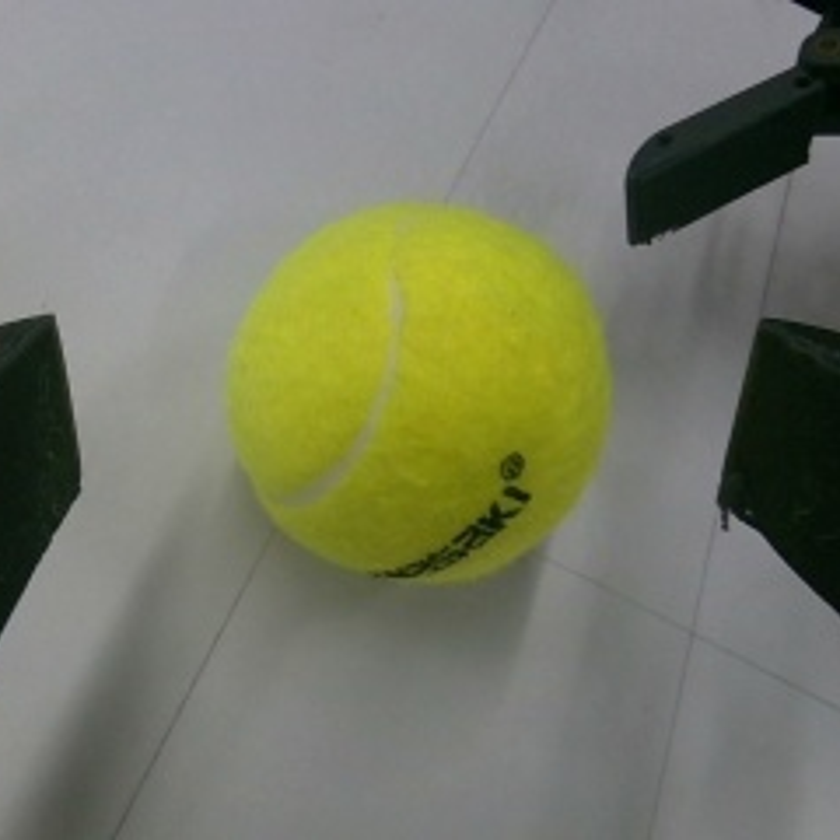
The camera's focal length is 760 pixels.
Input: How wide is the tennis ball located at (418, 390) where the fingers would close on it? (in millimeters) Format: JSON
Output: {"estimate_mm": 60}
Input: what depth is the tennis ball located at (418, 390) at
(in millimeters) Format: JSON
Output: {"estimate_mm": 107}
